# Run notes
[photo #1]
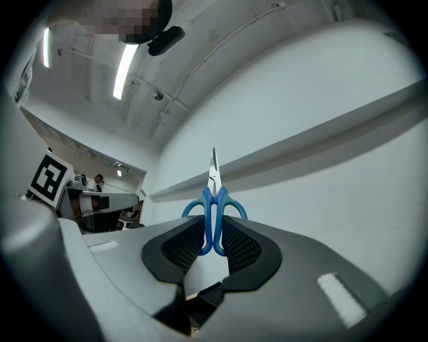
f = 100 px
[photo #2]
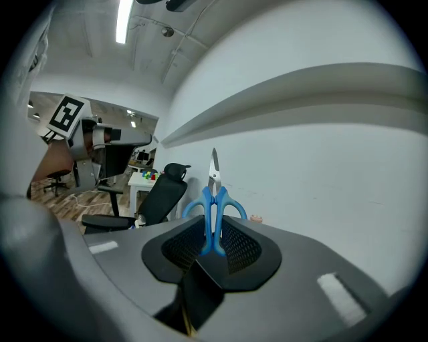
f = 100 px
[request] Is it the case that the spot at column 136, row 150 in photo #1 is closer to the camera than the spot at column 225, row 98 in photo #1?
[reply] Nope
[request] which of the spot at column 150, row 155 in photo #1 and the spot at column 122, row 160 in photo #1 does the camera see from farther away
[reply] The spot at column 150, row 155 in photo #1
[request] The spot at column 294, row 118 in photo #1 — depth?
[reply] 0.41 m
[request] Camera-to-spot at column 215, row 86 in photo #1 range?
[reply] 1.44 m
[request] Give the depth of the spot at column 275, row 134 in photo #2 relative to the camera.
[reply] 0.43 m
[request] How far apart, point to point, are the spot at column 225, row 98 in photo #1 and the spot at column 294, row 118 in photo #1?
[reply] 0.85 m
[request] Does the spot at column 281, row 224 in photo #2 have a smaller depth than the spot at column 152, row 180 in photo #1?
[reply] Yep
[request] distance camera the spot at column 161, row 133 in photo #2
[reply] 2.10 m
